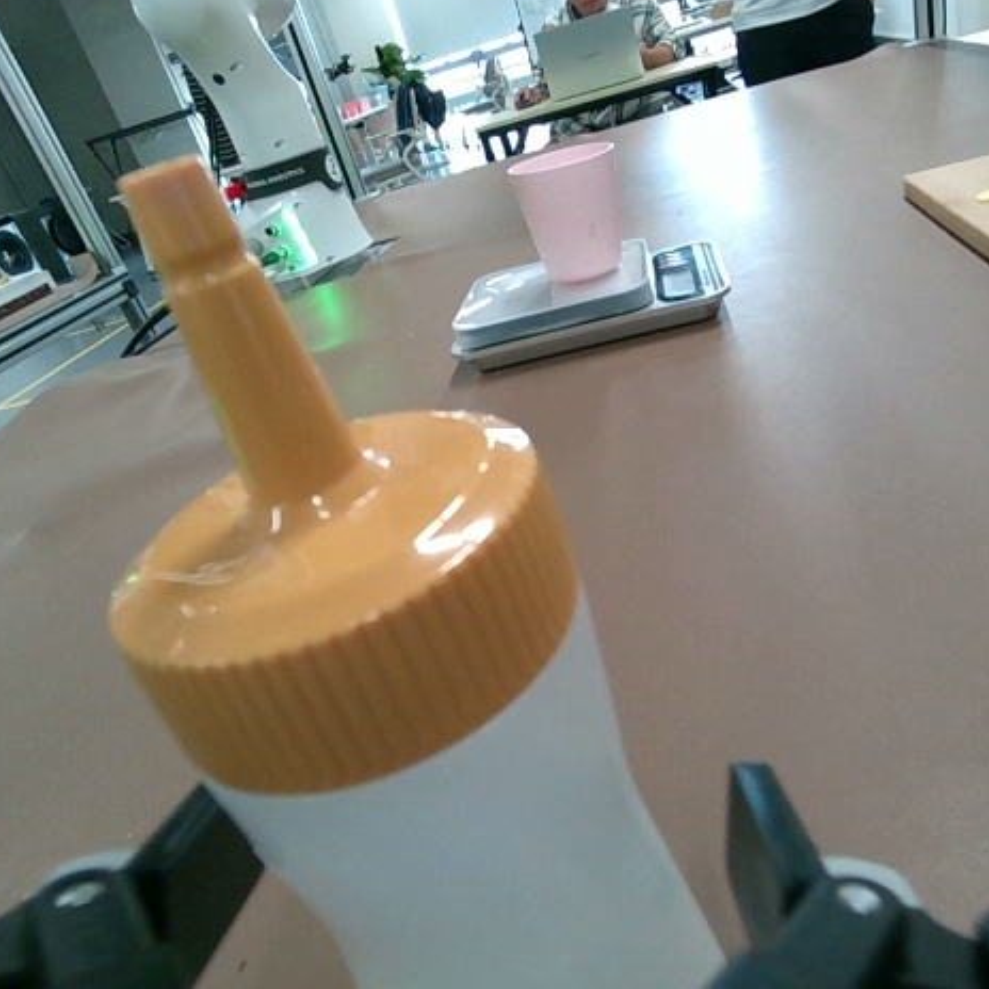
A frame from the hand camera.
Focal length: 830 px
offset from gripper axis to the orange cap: Left by 0.8 centimetres, up by 5.9 centimetres.
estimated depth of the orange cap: 7.5 centimetres.
